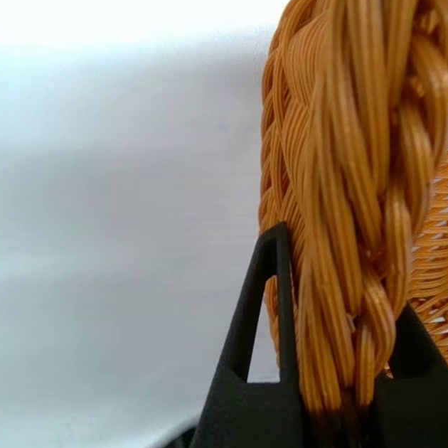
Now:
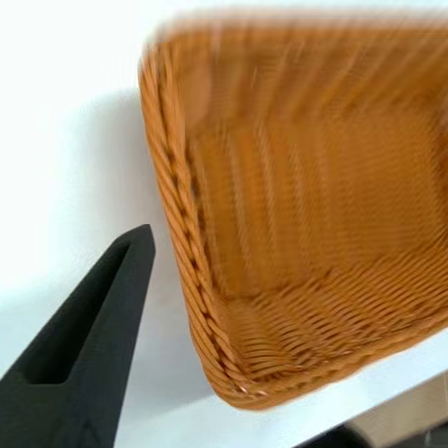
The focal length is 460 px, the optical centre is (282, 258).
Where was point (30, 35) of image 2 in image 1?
out of view
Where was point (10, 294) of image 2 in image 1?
[47, 119]
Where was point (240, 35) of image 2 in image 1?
out of view
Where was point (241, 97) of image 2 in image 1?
out of view
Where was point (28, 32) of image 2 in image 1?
out of view
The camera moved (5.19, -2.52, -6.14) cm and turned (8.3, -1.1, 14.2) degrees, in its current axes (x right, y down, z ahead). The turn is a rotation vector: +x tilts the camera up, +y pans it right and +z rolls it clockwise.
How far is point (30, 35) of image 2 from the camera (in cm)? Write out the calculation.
Match in image 1: out of view, so can't triangulate
Depth by eye ≈ 25.8 cm
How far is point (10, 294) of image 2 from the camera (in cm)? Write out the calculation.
Match in image 1: (47, 119)
Lens distortion: small
Without the rotation = (47, 119) rotated by (-8.3, 1.1, -14.2) degrees = (45, 247)
Disparity in y = 247 − 294 = -47 px
Pixels from centre = 247 − 258 = -11 px
Depth = (focal length × move down − pixels from centre × move ahead) / disparity = (460 × (-2.52) − (-11) × (-6.14)) / (-47) = (-1159.2 − 67.54) / (-47) = -1226.74 / (-47) = 26.1 cm
